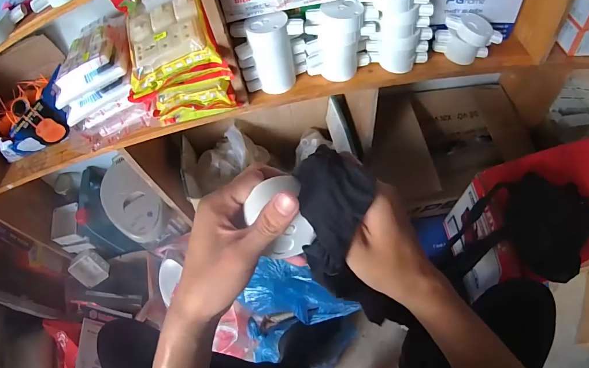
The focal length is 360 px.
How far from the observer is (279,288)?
22.80 inches

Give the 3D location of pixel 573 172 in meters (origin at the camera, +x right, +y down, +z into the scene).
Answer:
(0.550, -0.034, 0.546)

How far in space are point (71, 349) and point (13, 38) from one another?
0.92 metres

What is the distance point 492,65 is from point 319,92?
0.37 meters

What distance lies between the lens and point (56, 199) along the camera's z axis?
919 mm

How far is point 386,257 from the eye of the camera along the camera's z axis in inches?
10.42

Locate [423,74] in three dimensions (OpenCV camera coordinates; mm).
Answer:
(234, -204, 602)

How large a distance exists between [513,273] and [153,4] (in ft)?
2.45

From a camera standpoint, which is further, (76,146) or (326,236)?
(76,146)

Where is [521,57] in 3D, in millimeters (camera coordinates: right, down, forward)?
(489, -285, 624)

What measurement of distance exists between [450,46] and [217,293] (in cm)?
59.7

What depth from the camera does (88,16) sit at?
1.813 feet

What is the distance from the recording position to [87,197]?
0.92 meters

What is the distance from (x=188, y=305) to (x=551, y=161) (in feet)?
2.22

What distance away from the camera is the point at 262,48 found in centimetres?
51.9

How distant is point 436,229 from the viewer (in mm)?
836

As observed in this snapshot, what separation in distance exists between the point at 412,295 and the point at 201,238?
6.86 inches

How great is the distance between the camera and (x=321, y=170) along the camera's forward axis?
251 millimetres

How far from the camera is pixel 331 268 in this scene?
264 mm
